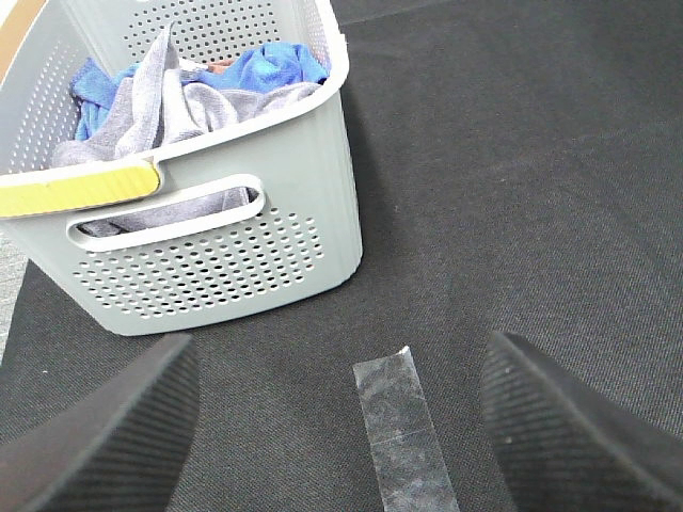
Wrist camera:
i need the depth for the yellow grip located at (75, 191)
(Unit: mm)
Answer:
288 millimetres or so.
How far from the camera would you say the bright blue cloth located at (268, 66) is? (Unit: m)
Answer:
Roughly 0.508 metres.
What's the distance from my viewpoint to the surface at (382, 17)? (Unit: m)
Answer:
About 0.718 metres from the camera.
